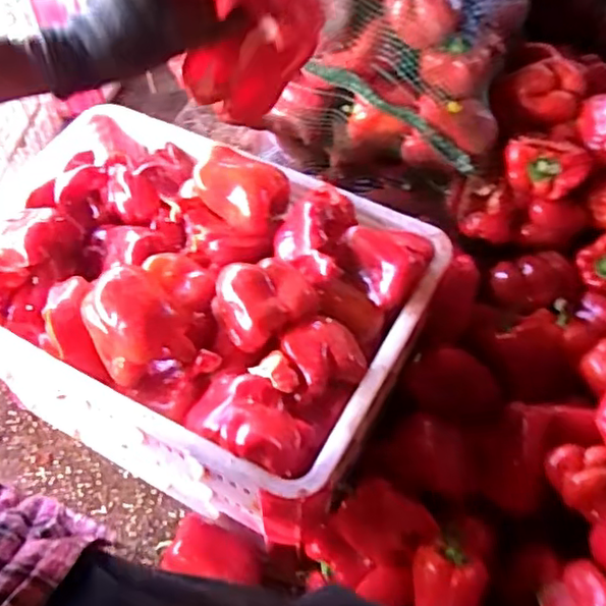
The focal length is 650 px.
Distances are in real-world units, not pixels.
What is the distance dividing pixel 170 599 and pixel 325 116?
666 millimetres

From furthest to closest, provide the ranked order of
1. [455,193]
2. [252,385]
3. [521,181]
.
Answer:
[455,193], [521,181], [252,385]

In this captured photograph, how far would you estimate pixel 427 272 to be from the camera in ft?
2.344

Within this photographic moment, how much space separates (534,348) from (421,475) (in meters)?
0.226

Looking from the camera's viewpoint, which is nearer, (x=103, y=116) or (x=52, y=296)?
(x=52, y=296)

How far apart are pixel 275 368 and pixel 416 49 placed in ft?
1.500

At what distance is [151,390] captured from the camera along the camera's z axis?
25.72 inches

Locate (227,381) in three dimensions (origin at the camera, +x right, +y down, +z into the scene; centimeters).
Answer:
(-7.5, 7.8, 63.3)

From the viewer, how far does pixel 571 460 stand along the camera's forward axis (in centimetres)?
69.3

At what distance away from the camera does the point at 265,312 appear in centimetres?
63.7

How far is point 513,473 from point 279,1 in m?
0.537

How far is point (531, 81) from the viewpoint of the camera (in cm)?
89.2

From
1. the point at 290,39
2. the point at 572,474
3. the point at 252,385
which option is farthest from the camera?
the point at 572,474

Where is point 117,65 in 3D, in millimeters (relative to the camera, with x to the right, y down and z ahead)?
(-124, -157, 430)

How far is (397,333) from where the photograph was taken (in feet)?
2.186

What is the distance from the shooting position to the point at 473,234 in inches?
36.17

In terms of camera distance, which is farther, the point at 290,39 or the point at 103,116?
the point at 103,116

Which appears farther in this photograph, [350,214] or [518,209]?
[518,209]

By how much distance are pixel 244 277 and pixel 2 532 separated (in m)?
0.341

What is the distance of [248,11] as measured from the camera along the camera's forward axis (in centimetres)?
43.1

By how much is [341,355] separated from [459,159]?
35.0 centimetres

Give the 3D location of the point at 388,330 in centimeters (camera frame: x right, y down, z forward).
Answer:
(8.7, 2.9, 67.6)

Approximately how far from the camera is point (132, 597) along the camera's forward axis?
367 mm
